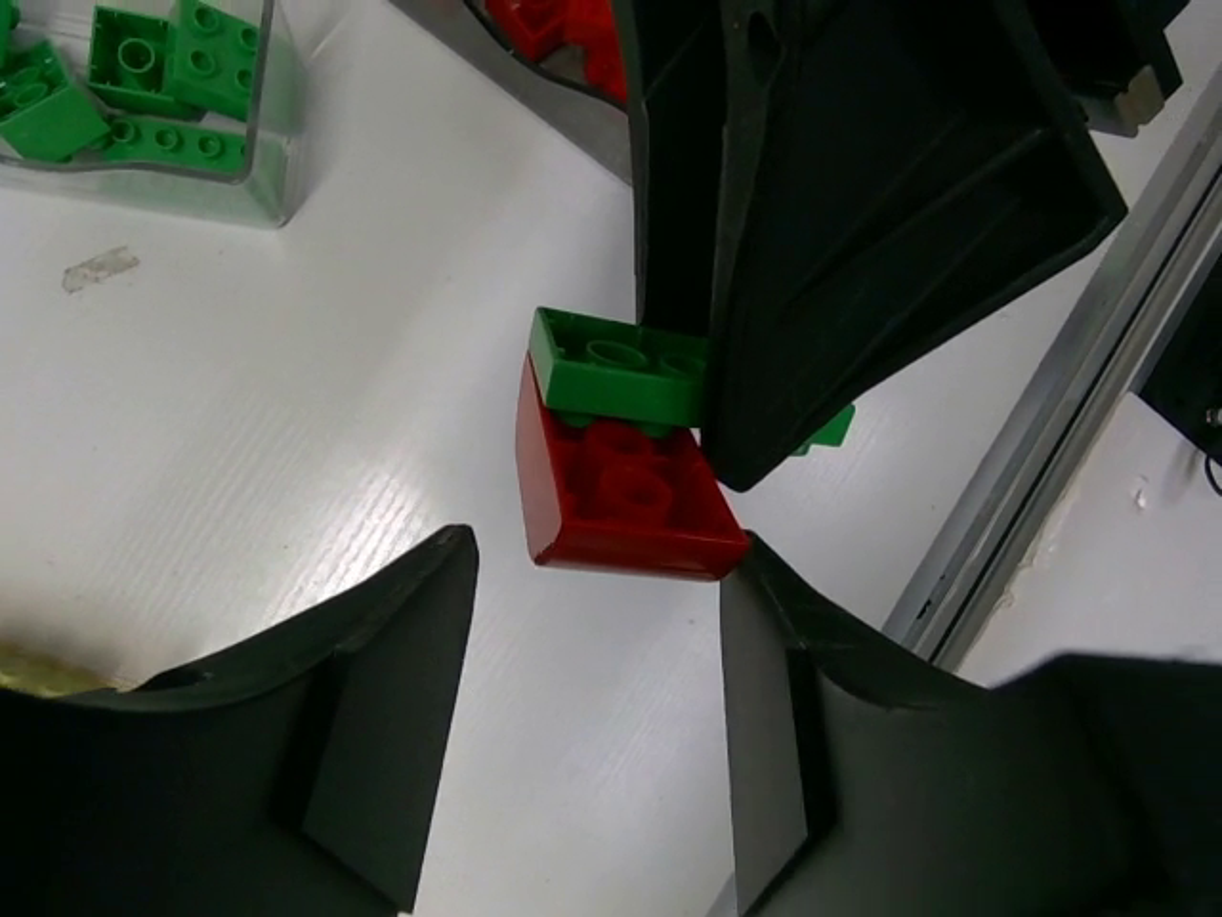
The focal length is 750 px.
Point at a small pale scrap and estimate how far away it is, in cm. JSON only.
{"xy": [111, 262], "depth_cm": 30.8}
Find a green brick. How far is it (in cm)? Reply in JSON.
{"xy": [600, 367], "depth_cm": 14.0}
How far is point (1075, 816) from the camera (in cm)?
3.4
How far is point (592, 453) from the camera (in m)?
0.135
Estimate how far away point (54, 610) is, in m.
0.305
